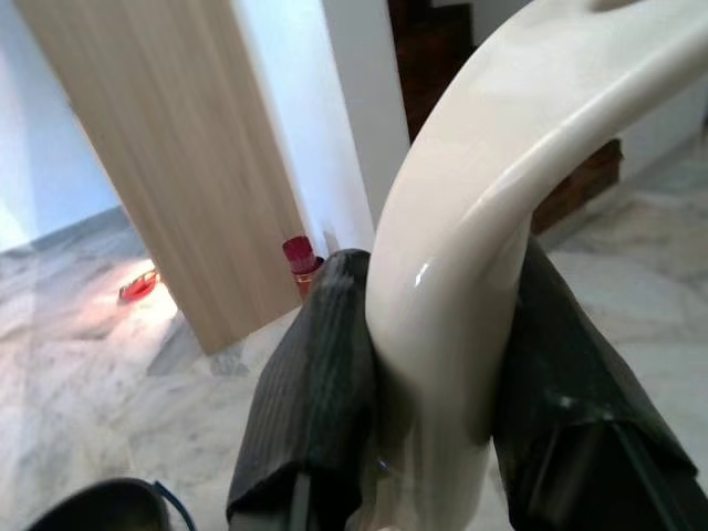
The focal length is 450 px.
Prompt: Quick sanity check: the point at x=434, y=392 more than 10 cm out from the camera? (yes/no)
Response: No.

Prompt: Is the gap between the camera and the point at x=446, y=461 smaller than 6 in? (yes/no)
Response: Yes.

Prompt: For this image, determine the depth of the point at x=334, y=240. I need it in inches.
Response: Approx. 47.3 in.

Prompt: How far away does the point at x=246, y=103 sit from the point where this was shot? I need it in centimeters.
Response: Approx. 116.1 cm.

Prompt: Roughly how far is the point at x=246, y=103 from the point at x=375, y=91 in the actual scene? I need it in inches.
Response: Approx. 16.7 in.

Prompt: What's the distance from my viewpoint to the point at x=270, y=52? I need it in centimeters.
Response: Approx. 101.7 cm.

